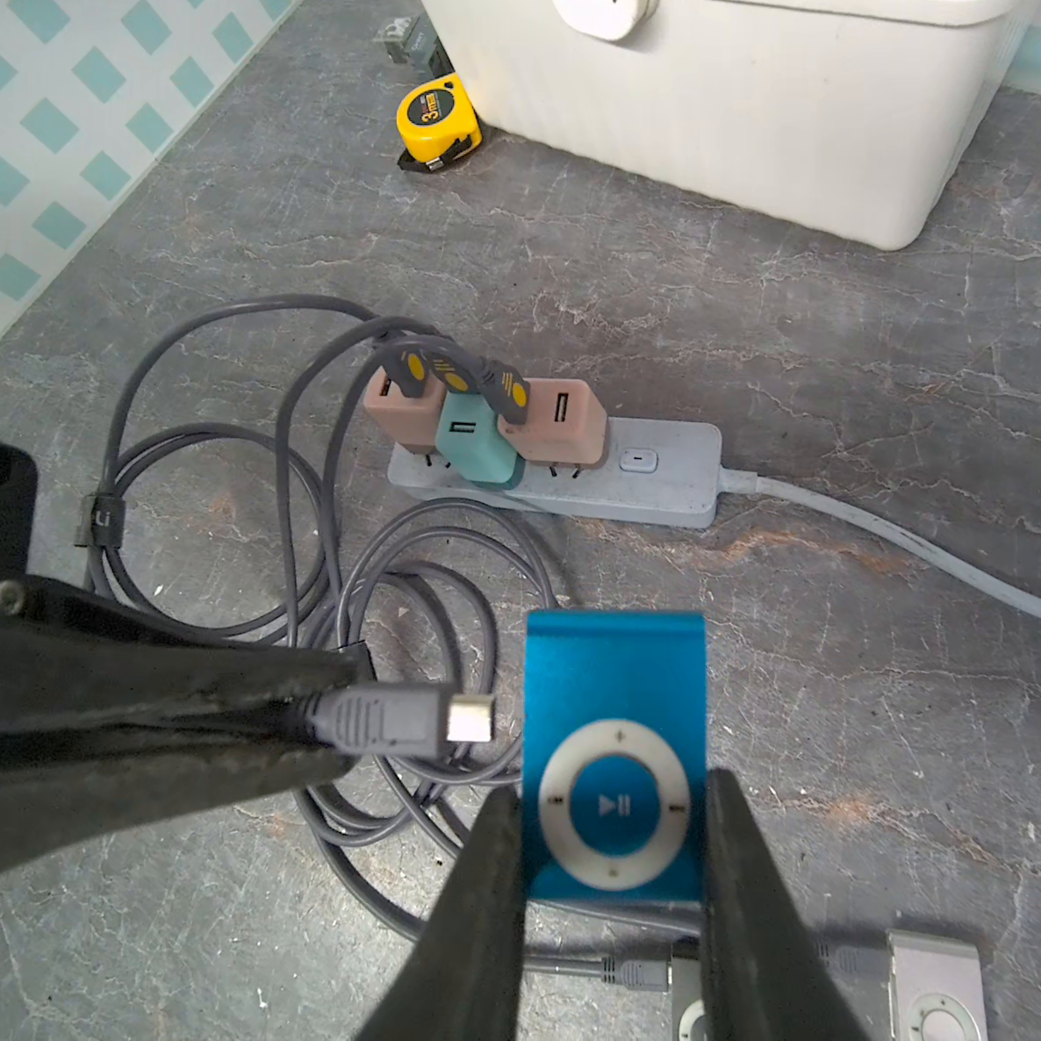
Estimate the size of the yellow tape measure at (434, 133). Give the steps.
True size ≈ 5.9 cm
Edges: (415, 88), (447, 164)
Size in the image = √((447 - 415)² + (164 - 88)²) = 82 px
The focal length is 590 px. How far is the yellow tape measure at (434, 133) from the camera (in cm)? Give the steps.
Depth = focal length × true size / size in the image = 590 × 5.9 / 82 = 42.5 cm
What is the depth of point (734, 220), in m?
0.35
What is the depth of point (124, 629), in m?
0.11
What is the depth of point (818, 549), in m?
0.28
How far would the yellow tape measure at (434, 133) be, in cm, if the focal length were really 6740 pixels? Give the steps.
Depth = focal length × true size / size in the image = 6740 × 5.9 / 82 = 485.0 cm
